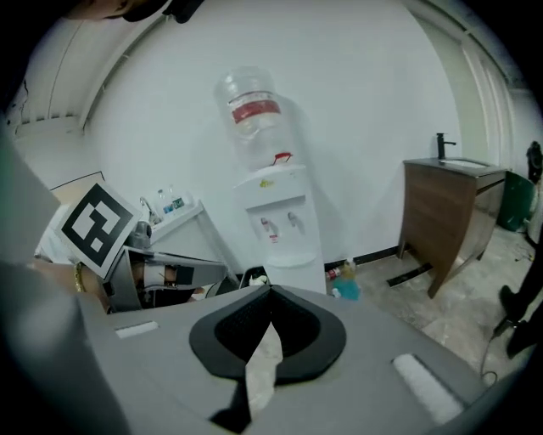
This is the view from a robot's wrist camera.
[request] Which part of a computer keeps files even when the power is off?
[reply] The storage drive, such as an SSD
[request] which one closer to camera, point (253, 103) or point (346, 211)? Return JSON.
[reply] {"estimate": "point (253, 103)"}
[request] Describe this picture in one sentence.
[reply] A fisheye view from a gripper shows a white water dispenser with a large clear bottle against a white wall, with a brown sink cabinet on the right and assorted items on the left.
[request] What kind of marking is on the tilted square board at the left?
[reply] A black and white square marker pattern
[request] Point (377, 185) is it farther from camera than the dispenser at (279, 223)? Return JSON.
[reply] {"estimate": true}
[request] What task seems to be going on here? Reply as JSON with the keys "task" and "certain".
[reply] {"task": "gripper holding or handling a pale, thin item", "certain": false}
